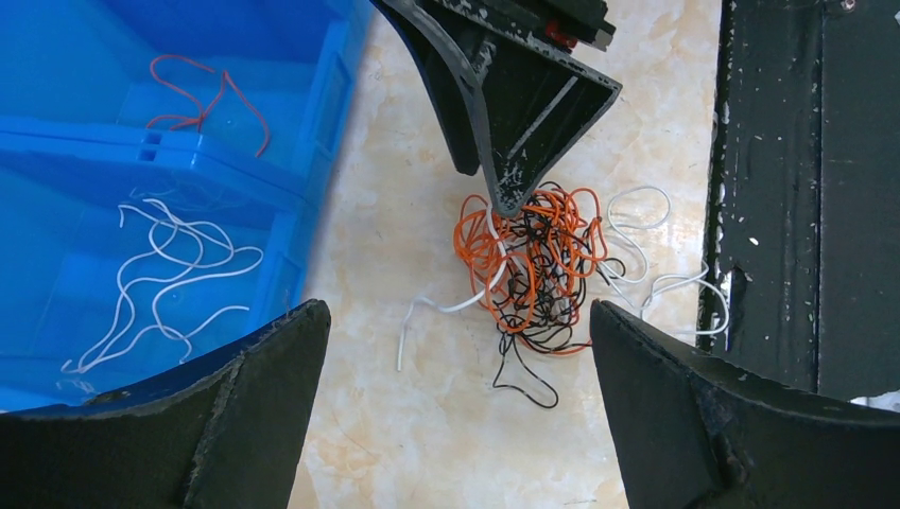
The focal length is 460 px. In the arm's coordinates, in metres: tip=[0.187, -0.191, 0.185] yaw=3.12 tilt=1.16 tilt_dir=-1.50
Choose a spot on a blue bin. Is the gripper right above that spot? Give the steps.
Blue bin: at (88, 163)
Spot straight below the gripper: (510, 351)
Gap right in the picture: about -0.241 m
Gap up in the picture: about 0.105 m
Picture right, in the arm's axes = (cos(yaw), sin(yaw)) = (cos(3.12), sin(3.12)) = (-1.000, 0.022)
Picture up, in the arm's axes = (-sin(yaw), cos(yaw)) = (-0.022, -1.000)
Move = gap right * picture right + gap up * picture up = -0.241 * (-1.000, 0.022) + 0.105 * (-0.022, -1.000) = (0.239, -0.110) m
New position = tip + move = (0.187, -0.191) + (0.239, -0.110) = (0.426, -0.301) m
Distance to move = sqrt(0.239^2 + (-0.110)^2) = 0.263 m
Lined up (within 0.02 m)? 0.263 >= 0.02, so no
